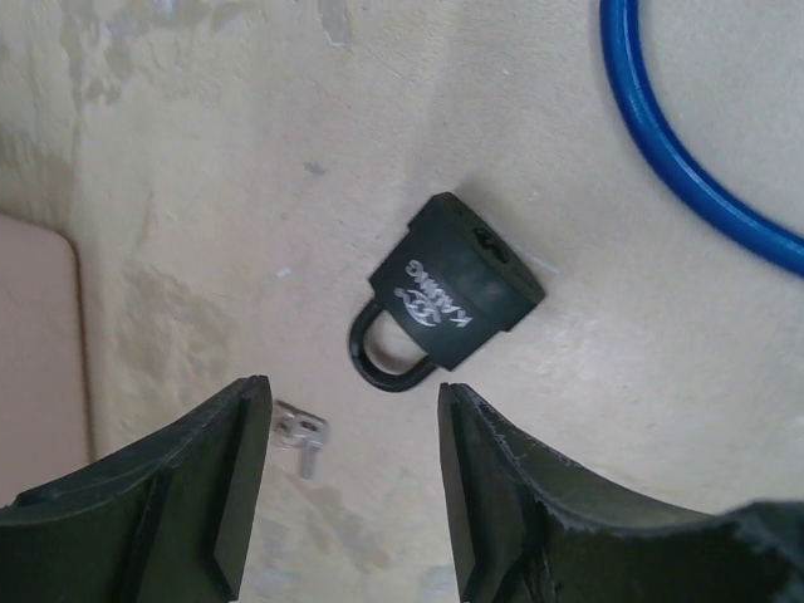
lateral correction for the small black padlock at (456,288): Right
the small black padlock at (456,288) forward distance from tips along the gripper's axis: 58 millimeters
